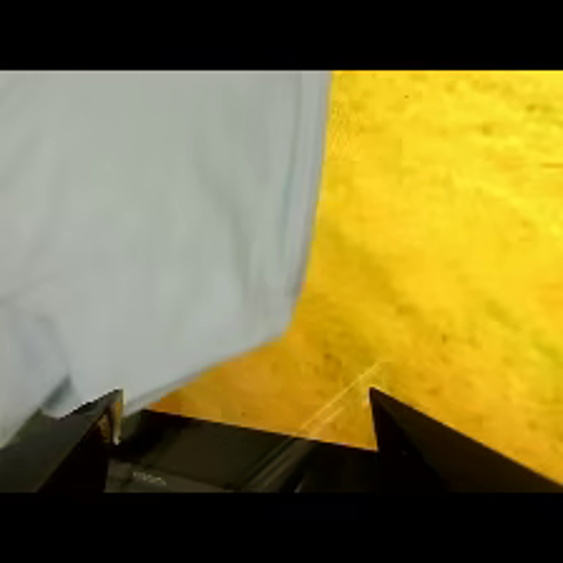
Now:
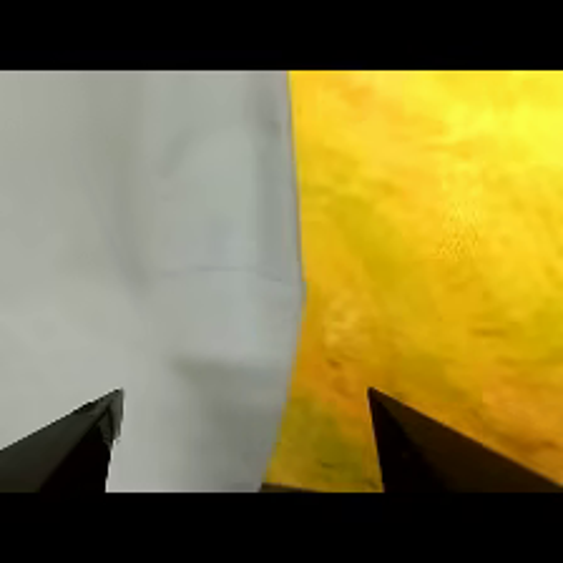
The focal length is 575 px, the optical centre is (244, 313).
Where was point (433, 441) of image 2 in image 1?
on the gripper
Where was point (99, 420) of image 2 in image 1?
on the gripper
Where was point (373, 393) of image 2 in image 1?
on the gripper
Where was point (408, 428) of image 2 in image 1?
on the gripper
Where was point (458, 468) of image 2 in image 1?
on the gripper
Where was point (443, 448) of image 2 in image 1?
on the gripper
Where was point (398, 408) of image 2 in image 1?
on the gripper
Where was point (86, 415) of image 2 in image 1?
on the gripper
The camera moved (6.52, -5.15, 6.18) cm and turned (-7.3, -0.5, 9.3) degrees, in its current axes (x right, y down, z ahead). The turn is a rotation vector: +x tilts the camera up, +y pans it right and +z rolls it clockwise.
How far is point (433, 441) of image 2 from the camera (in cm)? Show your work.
In image 1: it moves with the camera, so can't triangulate
Depth by eye ≈ 15.1 cm
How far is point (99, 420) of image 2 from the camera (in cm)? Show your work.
In image 1: it moves with the camera, so can't triangulate
Depth by eye ≈ 17.1 cm
